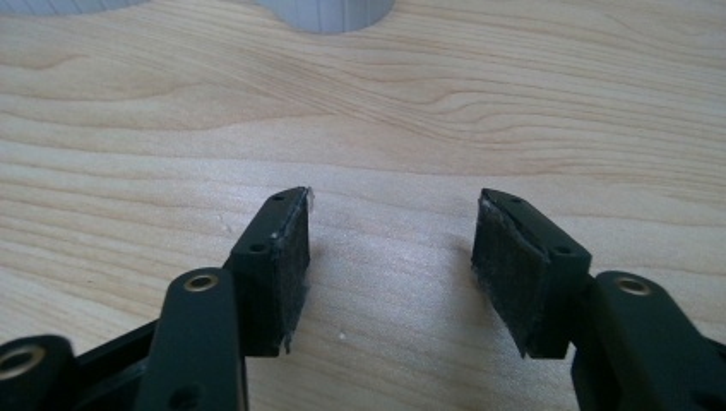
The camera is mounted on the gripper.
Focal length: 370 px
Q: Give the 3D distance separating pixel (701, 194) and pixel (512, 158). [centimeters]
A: 6.1 cm
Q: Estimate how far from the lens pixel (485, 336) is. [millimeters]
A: 99 mm
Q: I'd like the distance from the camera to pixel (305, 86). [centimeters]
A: 14.4 cm
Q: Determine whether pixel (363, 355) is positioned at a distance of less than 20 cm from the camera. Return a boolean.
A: True
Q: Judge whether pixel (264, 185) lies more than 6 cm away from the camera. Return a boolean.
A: True
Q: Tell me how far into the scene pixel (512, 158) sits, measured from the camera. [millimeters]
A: 128 mm
